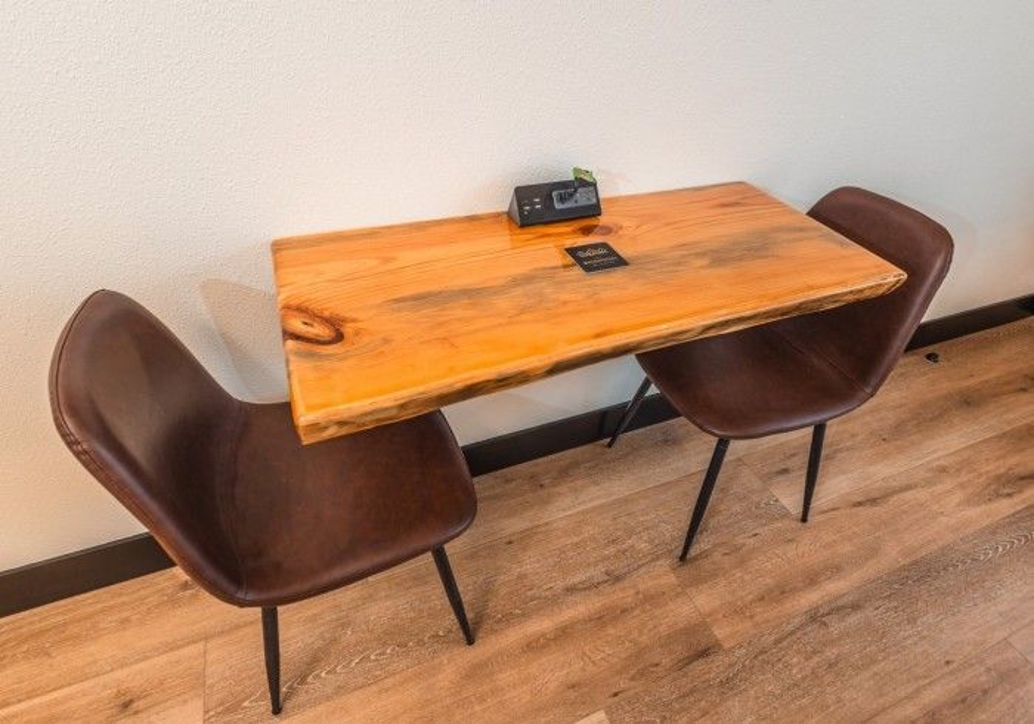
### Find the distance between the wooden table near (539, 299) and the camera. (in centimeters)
100.2 centimeters.

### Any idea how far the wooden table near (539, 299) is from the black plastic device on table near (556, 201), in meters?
0.281 meters.

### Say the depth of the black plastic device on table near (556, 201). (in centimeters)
119.2 centimeters.

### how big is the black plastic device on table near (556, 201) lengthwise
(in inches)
7.0 inches.

